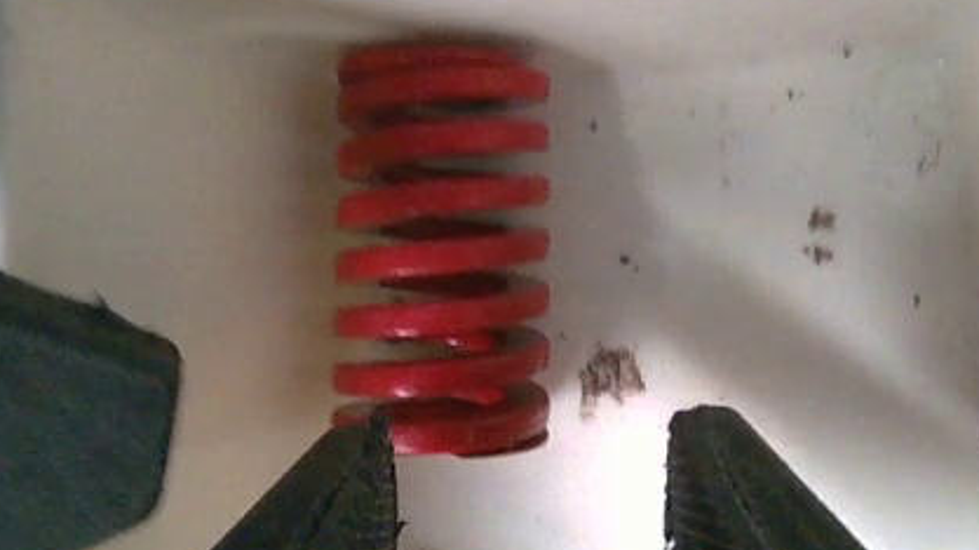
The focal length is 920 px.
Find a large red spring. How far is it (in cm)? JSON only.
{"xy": [442, 247], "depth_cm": 12.1}
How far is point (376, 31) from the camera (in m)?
0.125
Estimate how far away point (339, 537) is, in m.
0.075
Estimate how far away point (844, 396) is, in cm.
12.8
